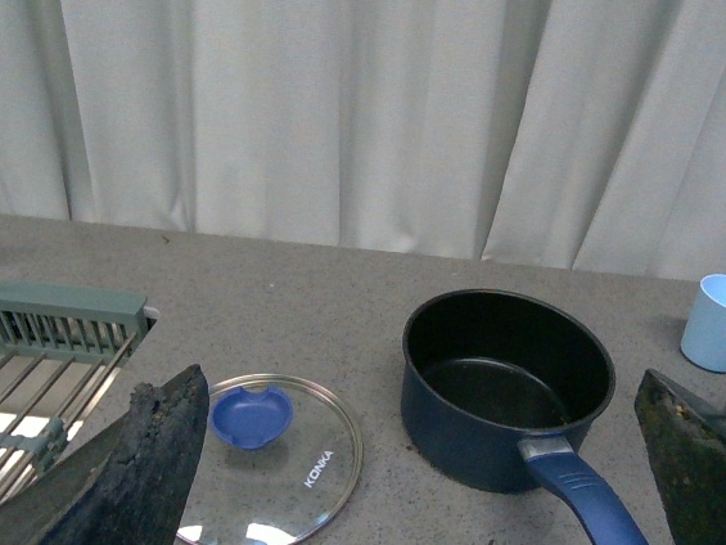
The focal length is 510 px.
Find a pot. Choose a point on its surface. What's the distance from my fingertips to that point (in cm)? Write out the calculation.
Where the fingertips would meet: at (423, 384), depth ~ 10.2 cm
Pot: at (509, 379), depth ~ 50.5 cm
Forward = object depth - fingertip depth = 50.5 - 10.2 = 40.3 cm
Right of the fingertips ~ 12.6 cm
Down from the fingertips ~ 6.9 cm
Total distance = sqrt(forward**2 + right**2 + down**2) = sqrt(40.3**2 + 12.6**2 + 6.9**2) = 42.8 cm
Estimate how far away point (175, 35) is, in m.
0.595
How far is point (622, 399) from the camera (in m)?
0.505
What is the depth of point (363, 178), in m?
0.668
